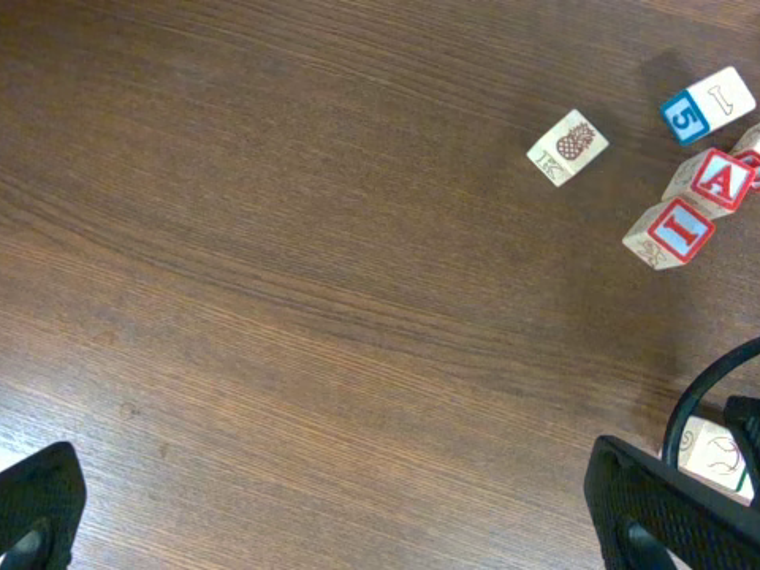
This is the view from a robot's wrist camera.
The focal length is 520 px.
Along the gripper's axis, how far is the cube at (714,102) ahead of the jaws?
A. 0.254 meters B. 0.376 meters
A.

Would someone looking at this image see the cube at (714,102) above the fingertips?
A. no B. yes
B.

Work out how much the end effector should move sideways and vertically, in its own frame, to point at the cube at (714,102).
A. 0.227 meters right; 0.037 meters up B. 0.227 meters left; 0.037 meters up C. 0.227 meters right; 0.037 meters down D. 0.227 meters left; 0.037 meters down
A.

